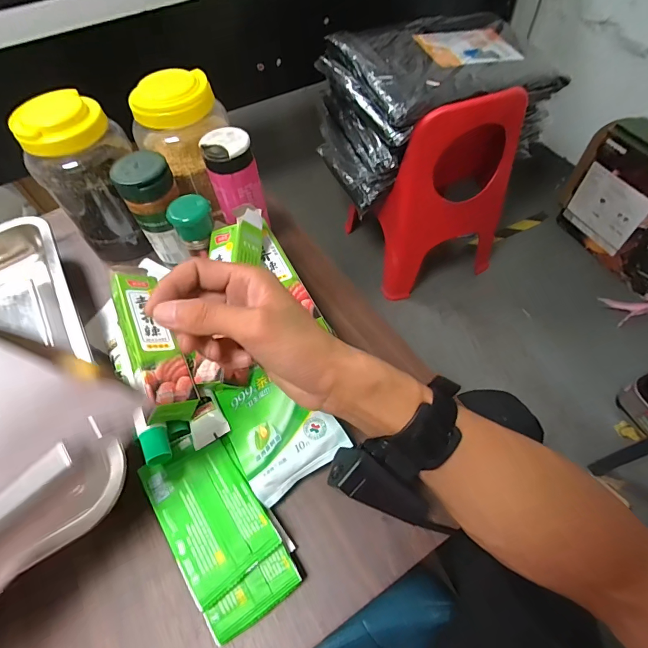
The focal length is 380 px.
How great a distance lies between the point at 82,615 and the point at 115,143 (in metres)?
0.430

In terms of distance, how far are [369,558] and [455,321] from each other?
872mm

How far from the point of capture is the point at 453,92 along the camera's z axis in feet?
2.504

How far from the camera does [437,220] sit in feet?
3.067

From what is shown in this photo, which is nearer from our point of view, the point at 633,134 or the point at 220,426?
the point at 220,426

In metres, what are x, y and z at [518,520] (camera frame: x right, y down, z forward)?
(0.128, 0.130, 0.250)

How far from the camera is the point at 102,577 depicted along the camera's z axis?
11.65 inches

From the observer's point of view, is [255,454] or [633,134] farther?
[633,134]

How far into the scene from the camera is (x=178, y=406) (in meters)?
0.309

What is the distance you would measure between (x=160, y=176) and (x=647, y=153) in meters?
1.113

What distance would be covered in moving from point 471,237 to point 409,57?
605 millimetres

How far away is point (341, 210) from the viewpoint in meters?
1.247

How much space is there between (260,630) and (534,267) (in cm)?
134.8

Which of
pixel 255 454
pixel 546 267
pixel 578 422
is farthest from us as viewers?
pixel 546 267

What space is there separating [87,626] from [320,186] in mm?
1145

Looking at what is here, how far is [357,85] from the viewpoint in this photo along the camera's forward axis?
0.809 m

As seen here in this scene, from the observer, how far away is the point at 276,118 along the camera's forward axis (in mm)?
1085

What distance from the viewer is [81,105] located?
0.378 metres

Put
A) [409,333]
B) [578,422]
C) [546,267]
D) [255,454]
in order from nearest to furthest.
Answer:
[255,454] → [578,422] → [409,333] → [546,267]

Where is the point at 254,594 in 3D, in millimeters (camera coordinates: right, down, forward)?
(-50, 192, 269)

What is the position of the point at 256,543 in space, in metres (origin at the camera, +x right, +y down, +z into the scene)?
(-0.049, 0.160, 0.277)

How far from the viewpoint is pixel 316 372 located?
241mm

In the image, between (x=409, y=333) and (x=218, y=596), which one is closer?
(x=218, y=596)
